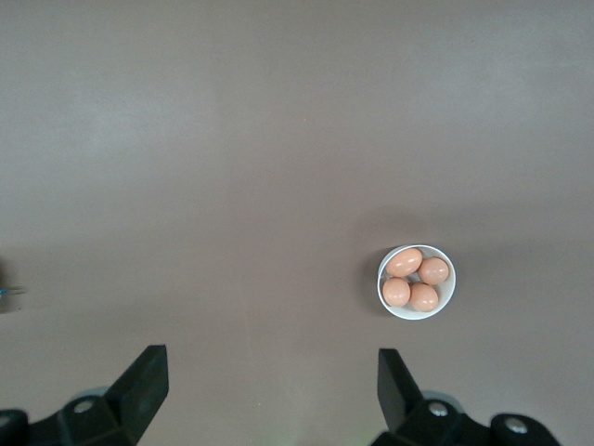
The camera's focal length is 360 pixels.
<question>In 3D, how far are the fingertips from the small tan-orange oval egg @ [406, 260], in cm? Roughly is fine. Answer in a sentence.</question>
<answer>From the end effector fingertips to the small tan-orange oval egg @ [406, 260] it is 41 cm.</answer>
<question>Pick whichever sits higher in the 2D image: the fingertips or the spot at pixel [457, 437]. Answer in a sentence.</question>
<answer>In the 2D image, the fingertips appear higher than the spot at pixel [457, 437].</answer>
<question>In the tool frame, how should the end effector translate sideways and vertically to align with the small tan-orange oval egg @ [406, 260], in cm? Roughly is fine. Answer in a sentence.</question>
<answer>The sideways and vertical offset from the gripper's axis to the small tan-orange oval egg @ [406, 260] is 18 cm to the right and 4 cm down.</answer>
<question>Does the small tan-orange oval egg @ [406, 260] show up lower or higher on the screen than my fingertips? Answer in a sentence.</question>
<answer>The small tan-orange oval egg @ [406, 260] is higher in the camera image.</answer>
